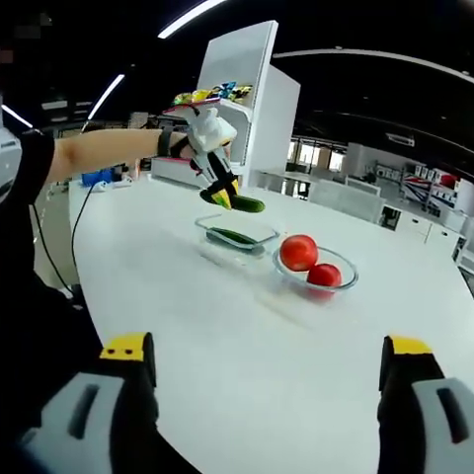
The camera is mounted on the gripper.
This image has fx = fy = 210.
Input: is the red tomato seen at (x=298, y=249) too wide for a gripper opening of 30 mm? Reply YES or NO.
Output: YES
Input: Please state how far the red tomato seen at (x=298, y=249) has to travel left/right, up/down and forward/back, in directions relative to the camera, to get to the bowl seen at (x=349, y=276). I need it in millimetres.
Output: 106 mm right; 57 mm down; 3 mm forward
